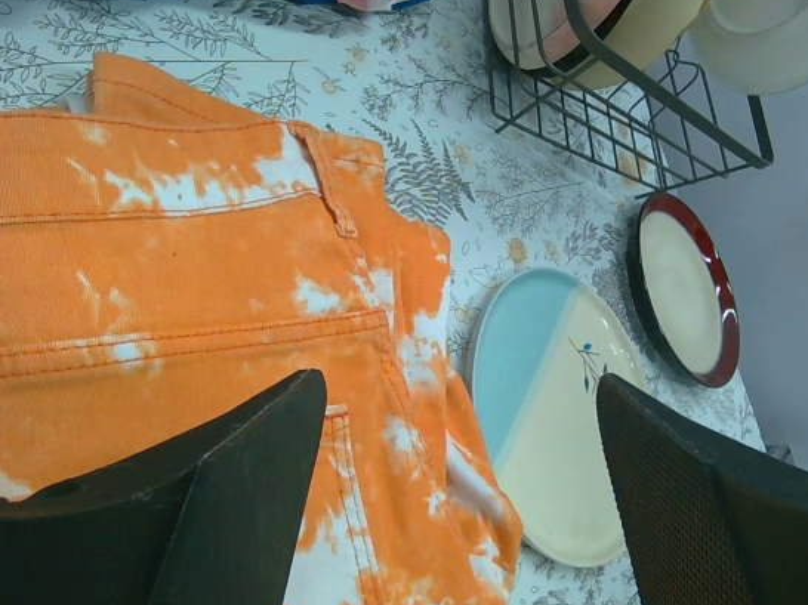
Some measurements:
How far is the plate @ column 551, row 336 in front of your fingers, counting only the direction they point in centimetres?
roughly 17.7 centimetres
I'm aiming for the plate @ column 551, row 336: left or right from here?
right
